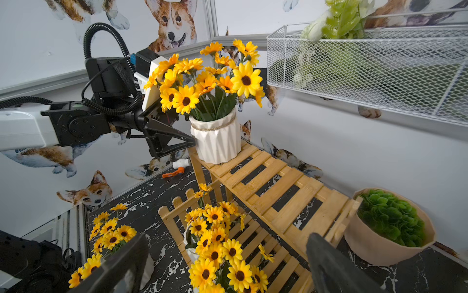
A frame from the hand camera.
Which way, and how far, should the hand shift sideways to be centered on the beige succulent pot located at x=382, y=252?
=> right 326 mm
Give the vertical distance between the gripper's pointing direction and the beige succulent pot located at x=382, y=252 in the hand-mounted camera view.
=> down 248 mm
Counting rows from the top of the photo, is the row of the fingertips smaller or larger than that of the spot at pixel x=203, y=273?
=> smaller
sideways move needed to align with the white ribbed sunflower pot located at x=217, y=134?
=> left 19 mm
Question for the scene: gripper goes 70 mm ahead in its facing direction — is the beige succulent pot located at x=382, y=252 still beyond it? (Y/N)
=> Y
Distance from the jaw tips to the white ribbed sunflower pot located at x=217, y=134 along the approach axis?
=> ~186 mm
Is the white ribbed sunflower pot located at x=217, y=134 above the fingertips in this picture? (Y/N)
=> Y
